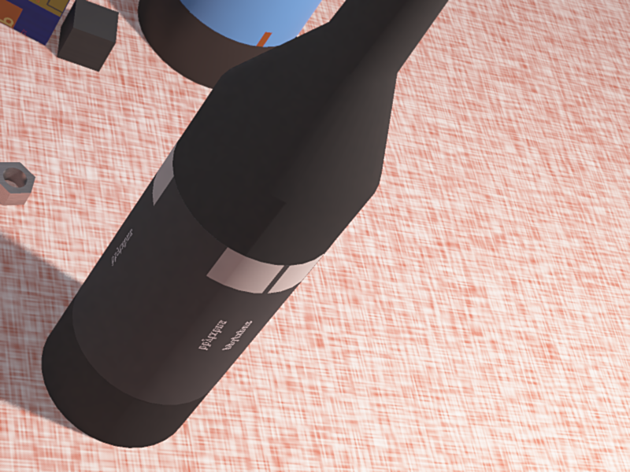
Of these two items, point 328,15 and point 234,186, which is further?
point 328,15

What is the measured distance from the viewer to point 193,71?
89.1 cm

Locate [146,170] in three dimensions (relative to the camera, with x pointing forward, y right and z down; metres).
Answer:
(0.837, -0.089, -0.035)

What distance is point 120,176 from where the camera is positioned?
2.707 ft

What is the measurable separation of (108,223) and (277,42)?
15.5 cm

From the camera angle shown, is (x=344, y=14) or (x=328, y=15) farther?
(x=328, y=15)

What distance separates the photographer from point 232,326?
65.8 cm

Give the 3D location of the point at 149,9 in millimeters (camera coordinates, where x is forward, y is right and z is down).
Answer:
(893, -94, -128)

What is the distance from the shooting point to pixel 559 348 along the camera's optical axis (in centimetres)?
91.2

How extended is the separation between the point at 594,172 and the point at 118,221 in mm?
363

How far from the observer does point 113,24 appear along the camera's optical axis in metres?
0.855

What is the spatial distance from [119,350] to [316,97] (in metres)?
0.163

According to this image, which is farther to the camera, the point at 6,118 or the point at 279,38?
the point at 279,38

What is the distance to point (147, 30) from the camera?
89.6 cm

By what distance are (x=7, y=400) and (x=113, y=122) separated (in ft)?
0.638

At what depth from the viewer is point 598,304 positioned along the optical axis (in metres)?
0.953

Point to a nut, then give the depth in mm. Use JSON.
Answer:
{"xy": [20, 179], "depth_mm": 784}

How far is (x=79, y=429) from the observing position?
0.719 meters
